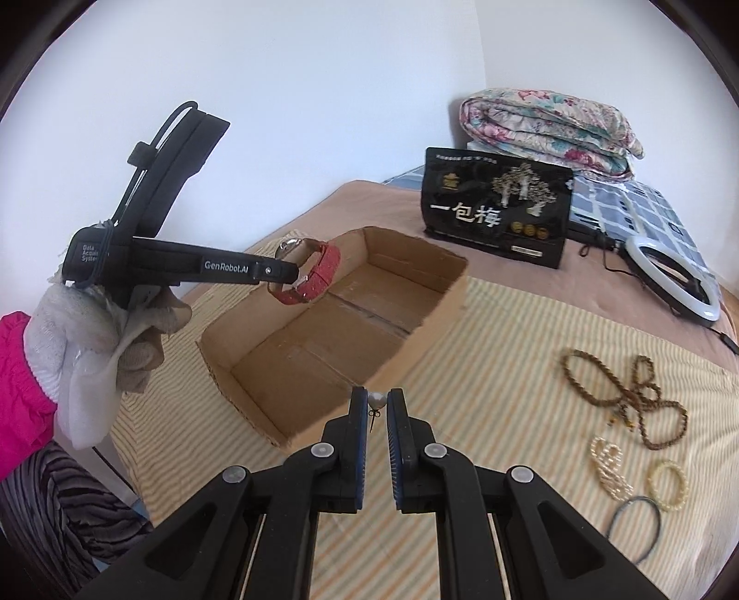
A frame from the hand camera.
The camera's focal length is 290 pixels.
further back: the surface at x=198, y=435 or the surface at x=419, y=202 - the surface at x=419, y=202
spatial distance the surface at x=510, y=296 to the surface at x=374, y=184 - 47.3 cm
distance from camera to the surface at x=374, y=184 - 64.6 cm
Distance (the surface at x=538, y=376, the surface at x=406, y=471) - 23.1 cm
